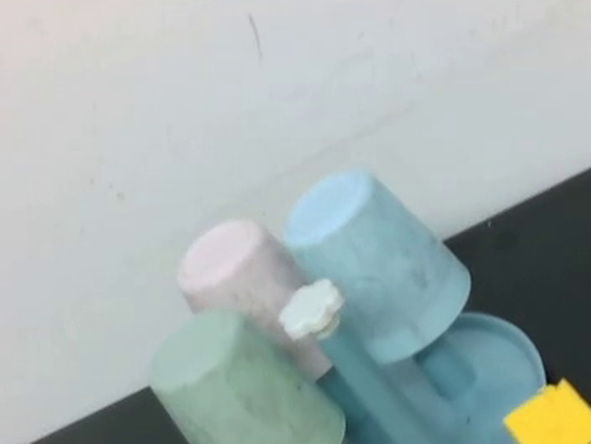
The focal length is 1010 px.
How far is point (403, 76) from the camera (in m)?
0.519
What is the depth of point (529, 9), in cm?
49.2
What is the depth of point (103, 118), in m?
0.537
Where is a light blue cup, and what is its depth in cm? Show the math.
Location: (353, 234)
Endpoints: (312, 189), (440, 336)
Apparent size = √((440 - 312)² + (336 - 189)²) = 195 px
Physical size ≈ 8.6 cm
Depth = focal length × physical size / apparent size = 1010 × 8.6 / 195 = 44.5 cm
